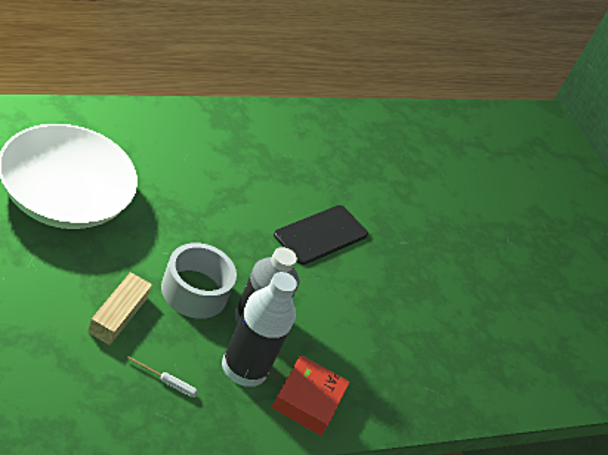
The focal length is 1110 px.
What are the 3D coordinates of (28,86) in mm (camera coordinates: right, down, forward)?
(-710, -365, 2810)

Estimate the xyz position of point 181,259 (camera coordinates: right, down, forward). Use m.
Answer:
(-0.166, 0.043, 1.495)

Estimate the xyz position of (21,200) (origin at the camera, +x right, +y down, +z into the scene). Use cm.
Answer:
(-38.8, -3.7, 149.9)

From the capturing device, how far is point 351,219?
1.69 m

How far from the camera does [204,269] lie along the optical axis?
1.52 m

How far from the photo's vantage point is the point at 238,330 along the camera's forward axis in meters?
1.38

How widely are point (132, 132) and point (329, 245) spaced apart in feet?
1.15

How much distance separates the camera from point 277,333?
1348 millimetres

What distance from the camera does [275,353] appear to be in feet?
4.56

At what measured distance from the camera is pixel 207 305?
1455 mm

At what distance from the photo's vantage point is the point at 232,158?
1716 mm

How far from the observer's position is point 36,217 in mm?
1449

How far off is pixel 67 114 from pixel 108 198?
0.635 ft

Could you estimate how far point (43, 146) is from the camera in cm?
156.4
